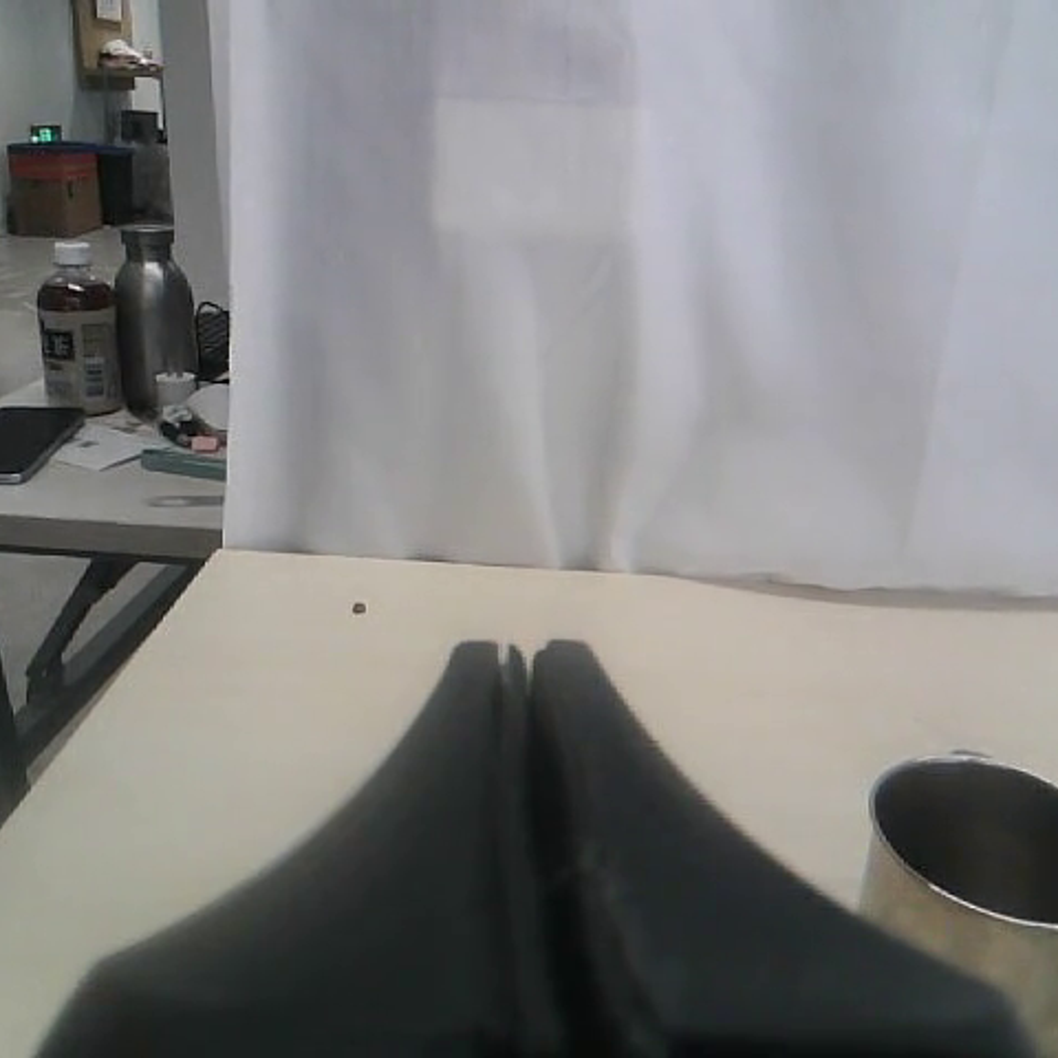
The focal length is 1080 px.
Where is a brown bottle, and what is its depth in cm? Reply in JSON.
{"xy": [78, 340], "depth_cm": 102.2}
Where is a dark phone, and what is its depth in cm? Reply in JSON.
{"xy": [7, 446], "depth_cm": 91.9}
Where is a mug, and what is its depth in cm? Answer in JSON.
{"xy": [997, 871], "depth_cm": 39.6}
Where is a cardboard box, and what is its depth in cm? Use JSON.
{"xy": [51, 175], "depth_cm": 462.8}
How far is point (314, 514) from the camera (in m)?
0.718
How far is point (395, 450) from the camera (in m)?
0.696
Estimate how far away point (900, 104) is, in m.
0.607
